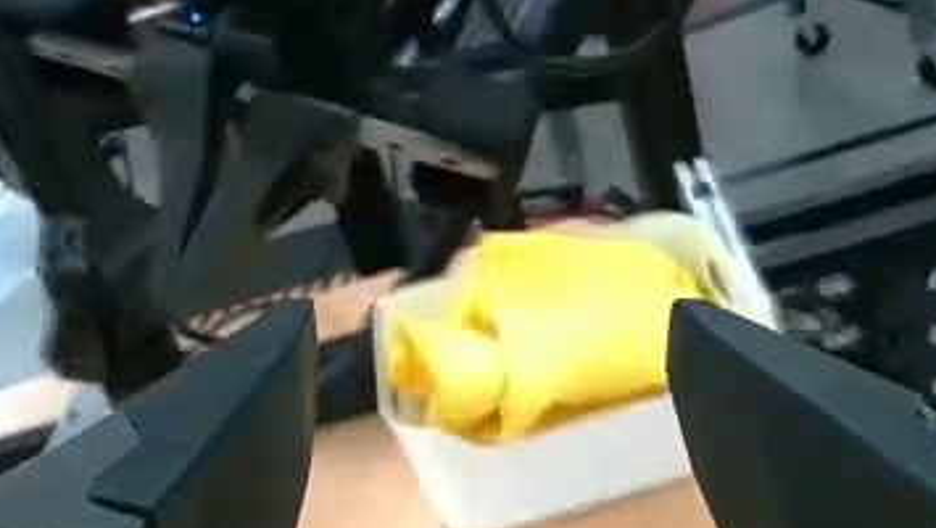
Input: The small white bin at column 504, row 487: still ahead of the fingertips after they advance 110 mm in the direction they face?
Output: Yes.
Input: Self-check: in my camera frame, up or down to aim at the small white bin at column 504, row 487? Answer in a sentence.
Output: To face the small white bin at column 504, row 487 head-on, the arm should shift in its camera frame down.
Input: Align with the small white bin at column 504, row 487: left or right? Answer in a sentence.
Output: Compared with the jaws, the small white bin at column 504, row 487 is off to the right.
